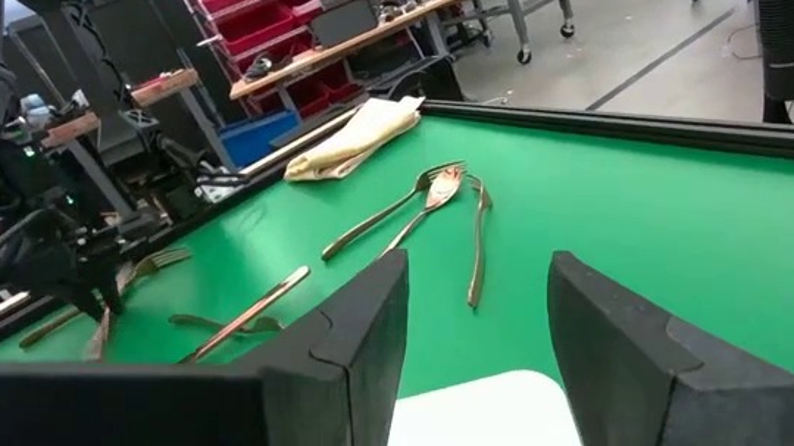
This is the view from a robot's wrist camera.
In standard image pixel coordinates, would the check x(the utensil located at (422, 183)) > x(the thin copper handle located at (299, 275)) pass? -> Yes.
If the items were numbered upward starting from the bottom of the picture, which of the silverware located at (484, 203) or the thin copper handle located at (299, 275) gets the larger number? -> The silverware.
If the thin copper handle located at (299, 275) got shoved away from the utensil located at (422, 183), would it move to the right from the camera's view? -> No.
